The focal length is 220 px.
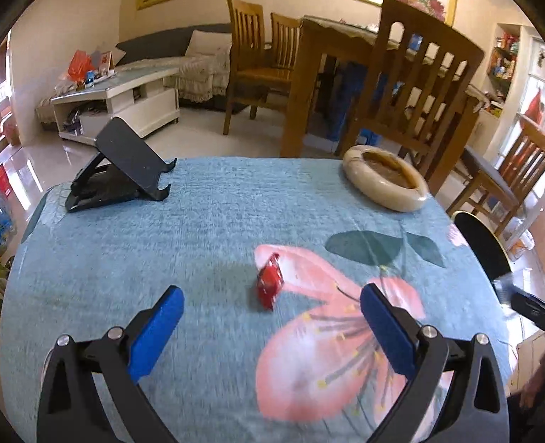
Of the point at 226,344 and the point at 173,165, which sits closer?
the point at 226,344

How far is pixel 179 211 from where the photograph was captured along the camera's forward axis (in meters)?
0.202

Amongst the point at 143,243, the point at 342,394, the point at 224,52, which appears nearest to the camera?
the point at 342,394

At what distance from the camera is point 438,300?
17.0cm

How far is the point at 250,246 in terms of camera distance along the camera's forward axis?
19.1cm

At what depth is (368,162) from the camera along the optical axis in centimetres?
31.5

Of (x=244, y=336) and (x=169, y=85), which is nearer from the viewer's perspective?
(x=244, y=336)

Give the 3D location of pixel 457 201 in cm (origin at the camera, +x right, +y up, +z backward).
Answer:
(99.4, 10.9, -85.3)

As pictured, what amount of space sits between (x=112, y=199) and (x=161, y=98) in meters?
1.395

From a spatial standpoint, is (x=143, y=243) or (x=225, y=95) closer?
(x=143, y=243)

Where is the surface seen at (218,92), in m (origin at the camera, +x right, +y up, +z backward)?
(-0.421, 1.011, -1.466)

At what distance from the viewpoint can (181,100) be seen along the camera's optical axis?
1575 mm

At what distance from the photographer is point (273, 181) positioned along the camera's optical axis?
0.849ft

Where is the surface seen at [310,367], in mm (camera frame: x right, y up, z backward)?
(26, -103, -127)

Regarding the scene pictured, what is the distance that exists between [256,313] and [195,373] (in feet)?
0.212

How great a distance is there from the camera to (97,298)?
0.425 ft

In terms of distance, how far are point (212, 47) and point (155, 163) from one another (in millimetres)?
2206

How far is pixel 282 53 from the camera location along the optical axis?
1.516 meters

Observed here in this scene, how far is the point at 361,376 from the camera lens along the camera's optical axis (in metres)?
0.122

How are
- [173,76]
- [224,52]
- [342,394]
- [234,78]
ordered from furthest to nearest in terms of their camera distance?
1. [173,76]
2. [224,52]
3. [234,78]
4. [342,394]

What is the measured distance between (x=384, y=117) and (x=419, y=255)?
2.392 feet

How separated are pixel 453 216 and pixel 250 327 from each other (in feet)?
1.473

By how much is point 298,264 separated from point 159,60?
2.617m
